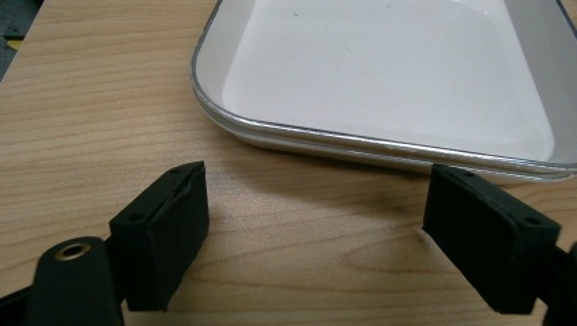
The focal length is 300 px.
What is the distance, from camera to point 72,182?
0.108 metres

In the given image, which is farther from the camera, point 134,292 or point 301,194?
point 301,194

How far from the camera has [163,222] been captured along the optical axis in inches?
2.52

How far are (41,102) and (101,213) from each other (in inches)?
2.51

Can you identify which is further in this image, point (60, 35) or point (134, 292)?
point (60, 35)

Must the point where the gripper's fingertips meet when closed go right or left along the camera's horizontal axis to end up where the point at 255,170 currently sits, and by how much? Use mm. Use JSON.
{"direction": "left", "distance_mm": 23}

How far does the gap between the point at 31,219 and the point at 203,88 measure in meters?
0.074

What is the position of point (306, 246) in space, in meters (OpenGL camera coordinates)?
(0.006, -0.028, -0.100)

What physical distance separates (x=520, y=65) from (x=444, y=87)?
0.044 m

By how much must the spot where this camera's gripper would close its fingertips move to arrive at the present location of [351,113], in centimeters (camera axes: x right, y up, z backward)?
(1.7, 2.9, -1.1)

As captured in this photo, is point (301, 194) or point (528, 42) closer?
point (301, 194)

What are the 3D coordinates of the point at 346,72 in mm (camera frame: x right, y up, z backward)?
(26, 42, -136)

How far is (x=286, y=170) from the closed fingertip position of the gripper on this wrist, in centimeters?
1.2

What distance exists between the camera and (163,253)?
0.210 ft

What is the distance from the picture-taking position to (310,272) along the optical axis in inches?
3.78

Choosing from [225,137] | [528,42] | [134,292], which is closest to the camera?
[134,292]

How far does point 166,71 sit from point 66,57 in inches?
1.93

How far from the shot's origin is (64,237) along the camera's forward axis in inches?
3.87

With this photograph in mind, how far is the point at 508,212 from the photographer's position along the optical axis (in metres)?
0.062

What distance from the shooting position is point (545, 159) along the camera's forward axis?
4.56 inches

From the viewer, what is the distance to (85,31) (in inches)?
5.86

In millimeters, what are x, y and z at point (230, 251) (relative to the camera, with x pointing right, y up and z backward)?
(-19, -29, -98)

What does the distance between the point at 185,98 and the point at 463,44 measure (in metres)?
0.140

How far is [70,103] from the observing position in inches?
4.95

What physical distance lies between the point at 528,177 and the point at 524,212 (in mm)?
34

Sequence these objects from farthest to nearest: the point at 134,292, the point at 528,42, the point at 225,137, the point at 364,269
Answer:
the point at 528,42
the point at 225,137
the point at 364,269
the point at 134,292

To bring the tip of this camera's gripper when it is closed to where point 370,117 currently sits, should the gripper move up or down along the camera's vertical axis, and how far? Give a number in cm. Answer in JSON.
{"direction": "up", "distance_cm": 2.7}
